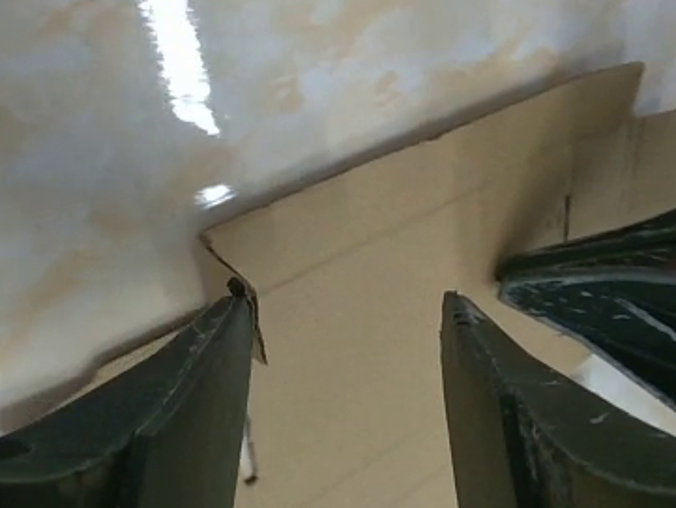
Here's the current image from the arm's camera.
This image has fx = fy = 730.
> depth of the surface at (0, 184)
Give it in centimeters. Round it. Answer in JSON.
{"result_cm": 13}
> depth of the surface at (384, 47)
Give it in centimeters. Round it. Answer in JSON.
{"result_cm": 17}
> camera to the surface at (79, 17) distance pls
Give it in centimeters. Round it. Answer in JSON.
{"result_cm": 13}
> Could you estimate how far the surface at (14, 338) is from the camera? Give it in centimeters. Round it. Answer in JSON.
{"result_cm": 15}
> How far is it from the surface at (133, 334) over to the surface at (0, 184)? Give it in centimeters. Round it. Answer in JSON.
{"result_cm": 5}
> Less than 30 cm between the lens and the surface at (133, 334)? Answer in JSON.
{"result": true}
